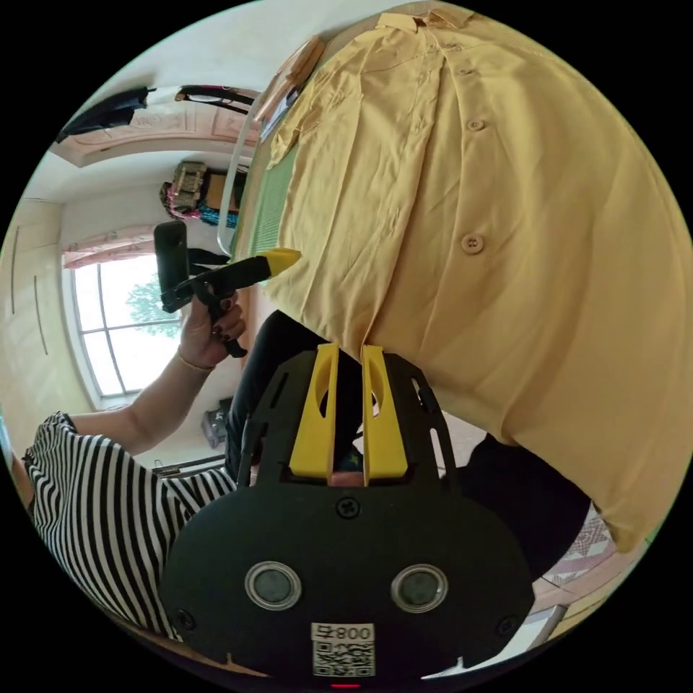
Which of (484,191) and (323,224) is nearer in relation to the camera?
(484,191)

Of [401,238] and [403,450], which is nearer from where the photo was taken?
[403,450]

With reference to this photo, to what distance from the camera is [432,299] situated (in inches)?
5.69

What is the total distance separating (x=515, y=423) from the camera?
102 millimetres

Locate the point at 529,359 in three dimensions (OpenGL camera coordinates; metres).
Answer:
(0.113, -0.004, -0.097)

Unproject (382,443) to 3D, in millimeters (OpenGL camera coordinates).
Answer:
(12, -32, -67)

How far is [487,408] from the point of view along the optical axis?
11.8cm

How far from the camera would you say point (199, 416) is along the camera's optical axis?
10.094 ft

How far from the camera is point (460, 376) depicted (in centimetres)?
13.2

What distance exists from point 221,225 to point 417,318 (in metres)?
0.992

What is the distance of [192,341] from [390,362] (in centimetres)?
26.0

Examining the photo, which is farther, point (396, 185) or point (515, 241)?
point (396, 185)

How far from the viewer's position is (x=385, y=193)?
0.165m

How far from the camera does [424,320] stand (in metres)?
0.151

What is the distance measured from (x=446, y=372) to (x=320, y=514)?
0.422ft

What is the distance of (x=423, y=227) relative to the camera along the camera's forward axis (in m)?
0.140

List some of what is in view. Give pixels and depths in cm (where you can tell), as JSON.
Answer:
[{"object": "window", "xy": [123, 325]}, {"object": "shirt", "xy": [505, 217], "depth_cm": 9.5}]

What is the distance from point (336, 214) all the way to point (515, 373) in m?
0.259
